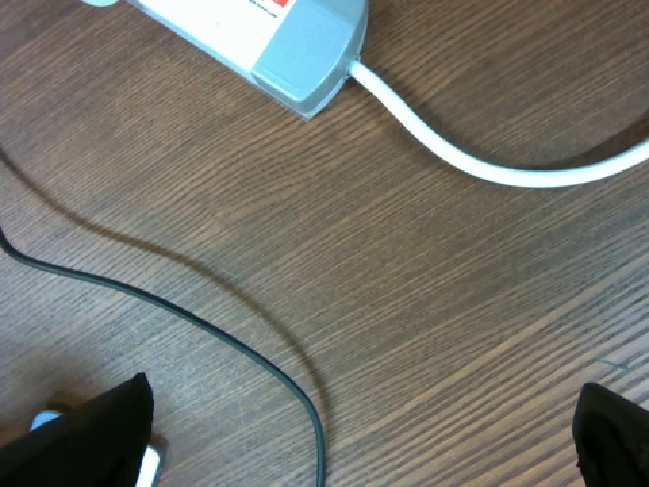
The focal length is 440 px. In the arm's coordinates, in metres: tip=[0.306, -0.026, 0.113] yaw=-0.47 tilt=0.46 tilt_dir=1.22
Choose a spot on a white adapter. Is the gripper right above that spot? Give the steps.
White adapter: at (284, 41)
Going straight down, the gripper lands at: (378, 319)
Gap right in the image: about -0.042 m
Gap up in the image: about 0.128 m
Image right, in the arm's axes = (cos(yaw), sin(yaw)) = (cos(-0.47), sin(-0.47)) = (0.892, -0.453)
Image up, in the arm's axes = (-sin(yaw), cos(yaw)) = (0.453, 0.892)
Move = gap right * image right + gap up * image up = -0.042 * (0.892, -0.453) + 0.128 * (0.453, 0.892) = (0.021, 0.133) m
New position = tip + move = (0.306, -0.026) + (0.021, 0.133) = (0.327, 0.107) m
Distance to move = sqrt(0.021^2 + 0.133^2) = 0.135 m
Lined up (within 0.02 m)? 0.135 >= 0.02, so no
